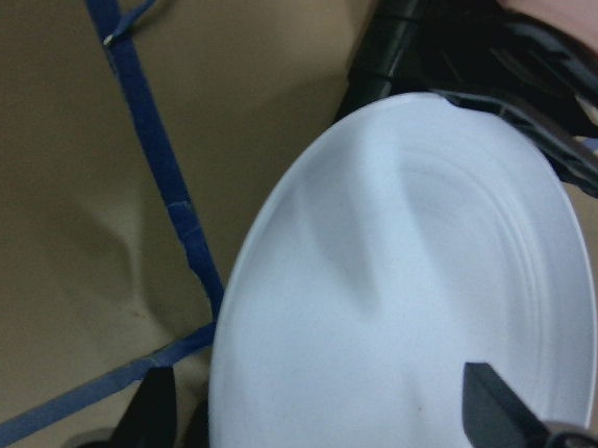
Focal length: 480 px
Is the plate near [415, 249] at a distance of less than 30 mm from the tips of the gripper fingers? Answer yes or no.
no
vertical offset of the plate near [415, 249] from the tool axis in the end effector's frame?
up 34 mm
